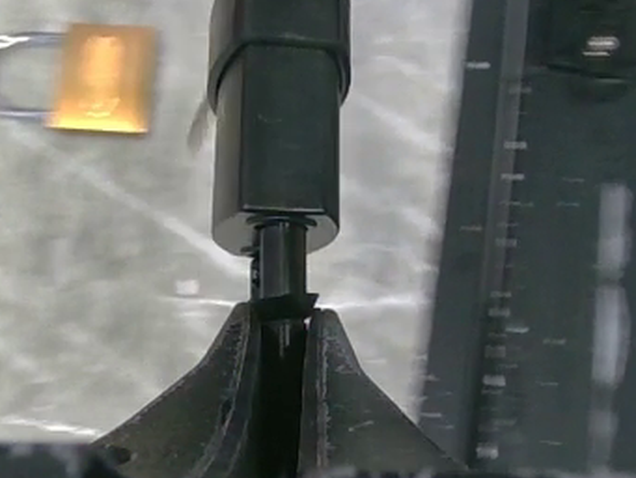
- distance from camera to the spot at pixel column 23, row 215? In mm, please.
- Roughly 407 millimetres.
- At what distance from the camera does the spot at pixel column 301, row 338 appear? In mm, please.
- 124 millimetres, roughly.
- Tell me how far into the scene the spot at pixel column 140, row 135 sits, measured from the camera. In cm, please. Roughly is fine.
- It's 42 centimetres away.
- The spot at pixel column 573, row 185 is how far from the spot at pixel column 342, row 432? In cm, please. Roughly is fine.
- They're about 38 centimetres apart.
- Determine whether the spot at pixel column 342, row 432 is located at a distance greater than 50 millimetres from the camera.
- Yes.
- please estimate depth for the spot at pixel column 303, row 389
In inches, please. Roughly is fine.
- 4 inches from the camera.
